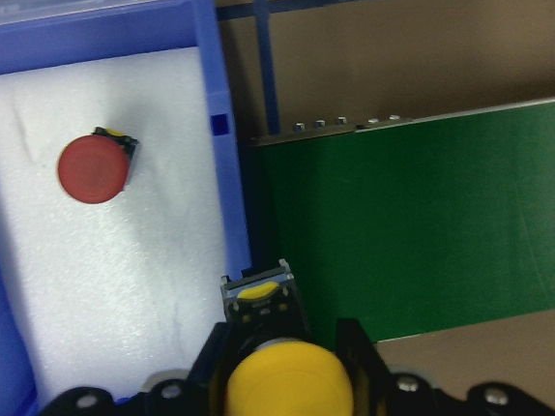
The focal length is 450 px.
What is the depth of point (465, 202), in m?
0.30
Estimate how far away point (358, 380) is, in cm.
12.9
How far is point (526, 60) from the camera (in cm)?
36.5
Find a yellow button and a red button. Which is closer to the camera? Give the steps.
Yellow button: at (289, 388), depth ≈ 12.9 cm
Red button: at (93, 169), depth ≈ 24.8 cm
Comparison: 12.9 < 24.8
Answer: yellow button
